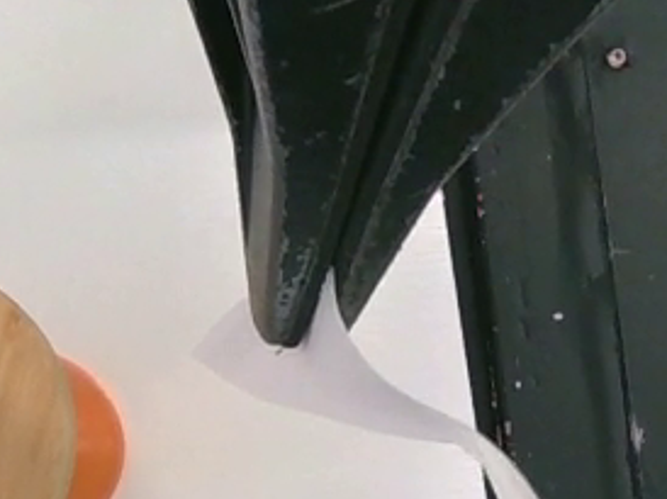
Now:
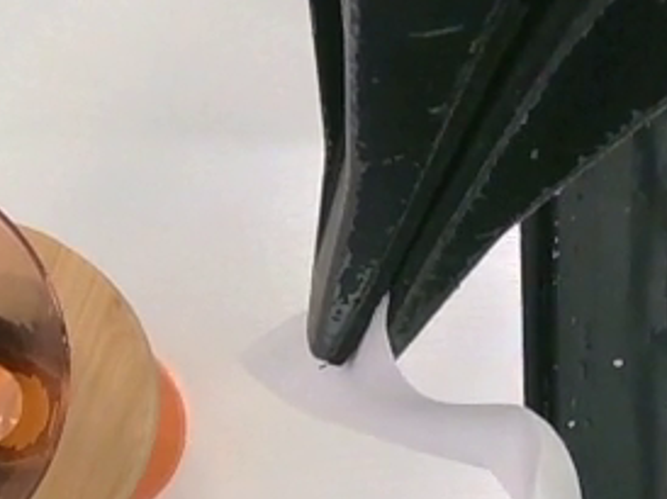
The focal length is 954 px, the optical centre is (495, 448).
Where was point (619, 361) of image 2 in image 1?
[559, 314]
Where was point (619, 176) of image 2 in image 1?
[537, 123]
